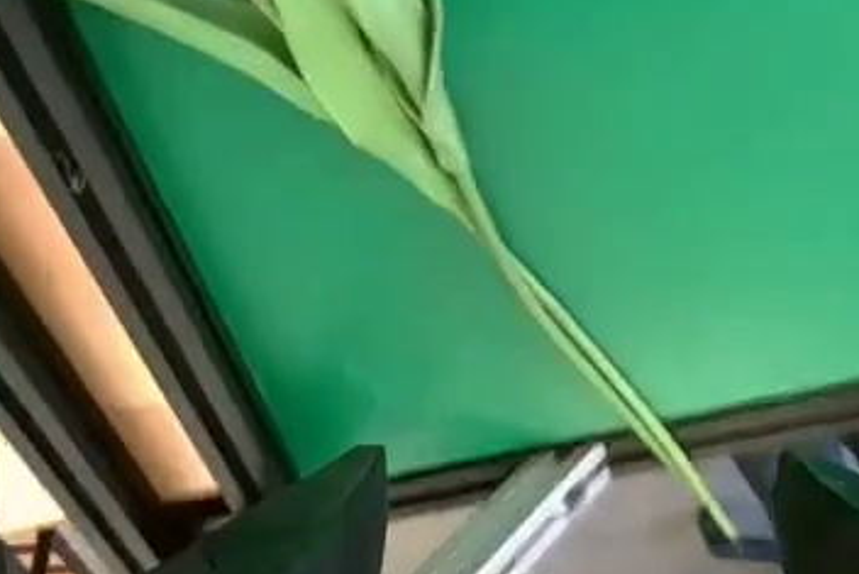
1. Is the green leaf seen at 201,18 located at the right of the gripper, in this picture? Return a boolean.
false
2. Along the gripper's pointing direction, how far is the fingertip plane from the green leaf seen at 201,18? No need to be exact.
It's 11 cm.
